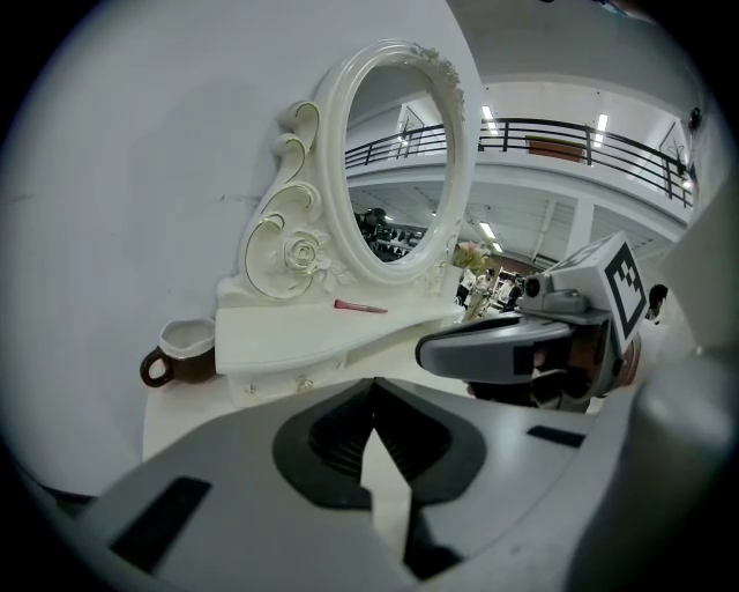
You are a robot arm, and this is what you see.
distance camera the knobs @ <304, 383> 21.3 centimetres.
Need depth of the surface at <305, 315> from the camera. 28.4 centimetres.
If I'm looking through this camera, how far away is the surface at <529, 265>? 350.6 centimetres.
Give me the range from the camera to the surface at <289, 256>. 24.6 centimetres.
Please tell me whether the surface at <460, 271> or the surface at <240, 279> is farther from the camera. The surface at <460, 271>.
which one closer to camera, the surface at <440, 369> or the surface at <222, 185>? The surface at <440, 369>.
